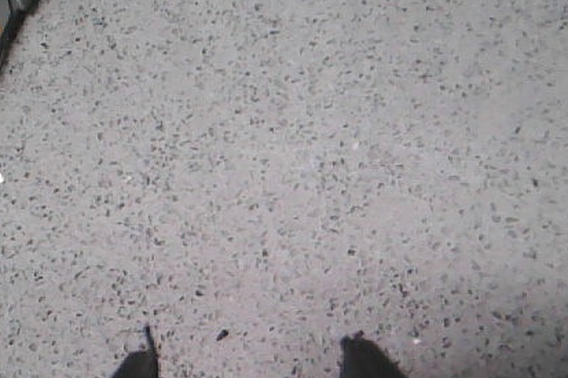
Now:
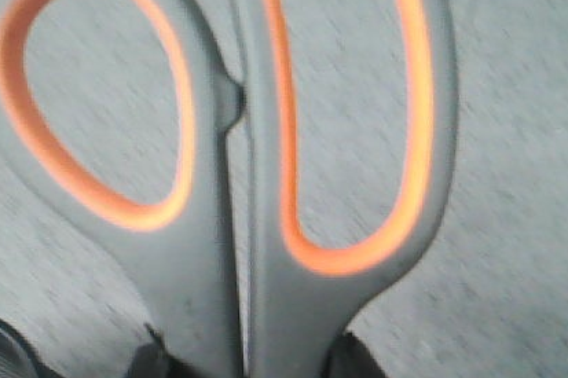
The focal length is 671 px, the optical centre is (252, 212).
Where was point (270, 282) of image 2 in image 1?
moved
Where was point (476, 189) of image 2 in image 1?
out of view
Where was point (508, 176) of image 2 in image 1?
out of view
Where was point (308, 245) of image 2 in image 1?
moved
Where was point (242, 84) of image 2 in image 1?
out of view
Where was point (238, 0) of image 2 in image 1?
out of view
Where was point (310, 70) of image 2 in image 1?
out of view
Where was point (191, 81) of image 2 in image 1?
out of view
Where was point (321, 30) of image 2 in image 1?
out of view
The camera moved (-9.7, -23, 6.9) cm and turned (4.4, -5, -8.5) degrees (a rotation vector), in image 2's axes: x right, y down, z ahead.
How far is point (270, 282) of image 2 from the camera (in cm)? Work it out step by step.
Same point in image 1: it moved, so can't triangulate
Depth by eye ≈ 10.7 cm
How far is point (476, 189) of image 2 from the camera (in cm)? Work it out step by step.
Same point in image 1: out of view, so can't triangulate
Depth by eye ≈ 32.1 cm
